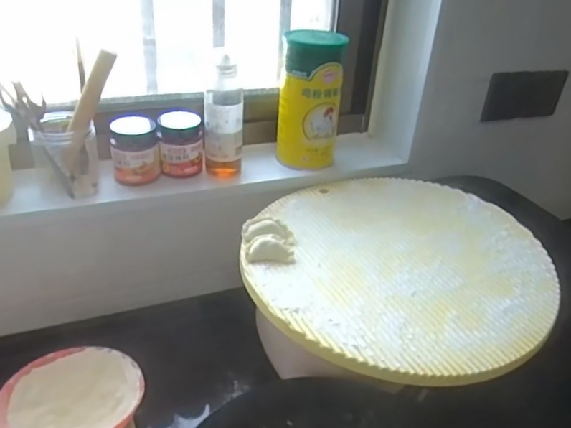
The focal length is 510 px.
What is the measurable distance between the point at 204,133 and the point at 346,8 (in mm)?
323

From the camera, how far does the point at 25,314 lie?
839mm

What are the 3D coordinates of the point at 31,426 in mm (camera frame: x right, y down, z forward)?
(-314, 264, 629)

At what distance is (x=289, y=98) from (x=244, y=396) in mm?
441

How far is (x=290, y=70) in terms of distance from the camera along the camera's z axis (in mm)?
771

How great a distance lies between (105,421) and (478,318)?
474mm

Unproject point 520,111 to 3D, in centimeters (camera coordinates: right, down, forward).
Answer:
(43.8, -19.0, 94.5)

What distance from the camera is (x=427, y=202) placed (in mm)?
770

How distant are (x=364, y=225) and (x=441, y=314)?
0.607 feet

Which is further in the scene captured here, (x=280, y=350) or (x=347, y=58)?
(x=347, y=58)

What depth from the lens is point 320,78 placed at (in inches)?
29.92

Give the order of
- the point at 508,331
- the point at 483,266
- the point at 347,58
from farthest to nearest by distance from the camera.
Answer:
the point at 347,58 > the point at 483,266 > the point at 508,331

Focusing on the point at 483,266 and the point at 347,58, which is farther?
the point at 347,58

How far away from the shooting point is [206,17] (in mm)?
904

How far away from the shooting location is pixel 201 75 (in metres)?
0.94

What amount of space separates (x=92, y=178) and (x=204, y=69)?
0.33m

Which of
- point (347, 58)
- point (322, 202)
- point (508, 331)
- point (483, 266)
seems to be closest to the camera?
point (508, 331)

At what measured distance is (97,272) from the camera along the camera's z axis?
87.8 centimetres

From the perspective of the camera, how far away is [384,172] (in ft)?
3.15

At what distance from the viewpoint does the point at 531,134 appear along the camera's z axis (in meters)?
0.99

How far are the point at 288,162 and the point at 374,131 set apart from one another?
0.728 ft

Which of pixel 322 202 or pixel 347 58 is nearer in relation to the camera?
pixel 322 202

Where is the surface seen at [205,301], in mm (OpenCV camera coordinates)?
(-125, 137, 792)
